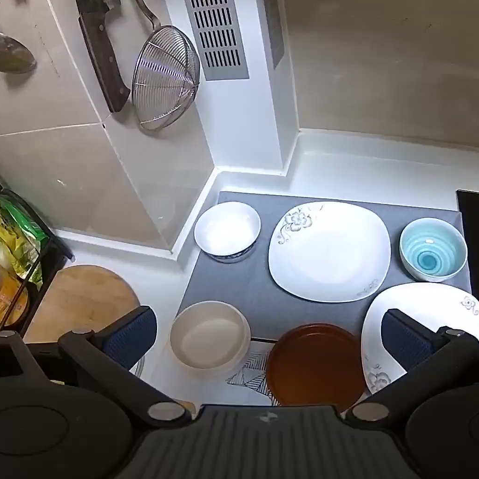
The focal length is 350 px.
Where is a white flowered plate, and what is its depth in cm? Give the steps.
Pixel: (331, 250)
Edge pixels: (269, 252), (390, 252)
Span in the image = 390 - 269 = 121 px
True span: about 21.0 cm
Depth = focal length * true span / span in the image = 350 * 21.0 / 121 = 60.7 cm
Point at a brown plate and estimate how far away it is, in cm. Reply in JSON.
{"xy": [315, 361], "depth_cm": 50.0}
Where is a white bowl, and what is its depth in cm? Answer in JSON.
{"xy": [209, 336], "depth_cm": 54.5}
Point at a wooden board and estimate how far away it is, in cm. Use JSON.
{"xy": [85, 296], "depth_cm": 61.0}
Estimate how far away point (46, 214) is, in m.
0.629
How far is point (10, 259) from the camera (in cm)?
55.9
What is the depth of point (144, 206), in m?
0.514
